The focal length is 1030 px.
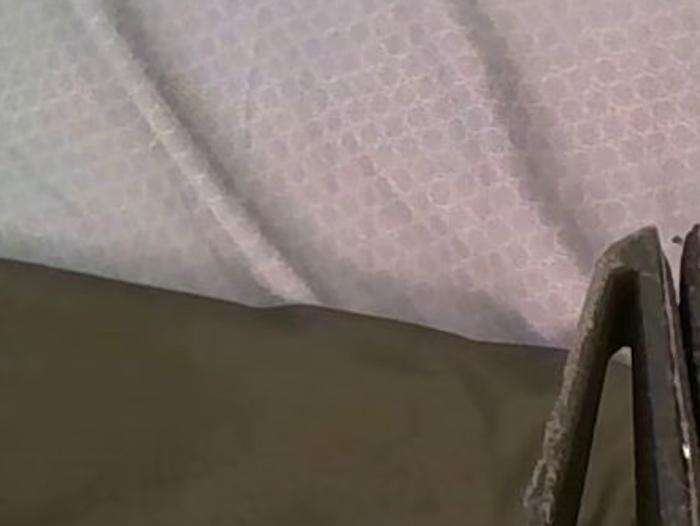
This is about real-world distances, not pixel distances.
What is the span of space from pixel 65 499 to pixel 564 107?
19.1 cm

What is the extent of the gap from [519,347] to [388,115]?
85 millimetres

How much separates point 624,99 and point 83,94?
0.589 ft

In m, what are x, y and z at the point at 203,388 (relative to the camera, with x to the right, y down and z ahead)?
(-0.041, 0.037, 0.321)

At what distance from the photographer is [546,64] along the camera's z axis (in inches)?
11.89

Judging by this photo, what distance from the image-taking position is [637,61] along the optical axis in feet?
0.95

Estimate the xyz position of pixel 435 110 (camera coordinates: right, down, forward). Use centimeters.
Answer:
(2.7, -4.6, 31.4)

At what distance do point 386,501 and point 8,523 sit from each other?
125 millimetres

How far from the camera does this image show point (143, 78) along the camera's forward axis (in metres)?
0.35

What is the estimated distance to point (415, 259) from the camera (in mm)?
308

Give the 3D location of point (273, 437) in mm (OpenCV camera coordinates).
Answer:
(-20, 51, 308)

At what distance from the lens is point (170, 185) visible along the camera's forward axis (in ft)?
1.14

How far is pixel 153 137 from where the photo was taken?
0.35 m

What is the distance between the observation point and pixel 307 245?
1.065 feet

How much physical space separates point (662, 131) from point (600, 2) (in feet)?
0.14

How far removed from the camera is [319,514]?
297 mm

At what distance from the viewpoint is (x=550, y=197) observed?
0.970 feet

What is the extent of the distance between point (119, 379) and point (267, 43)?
11.3cm
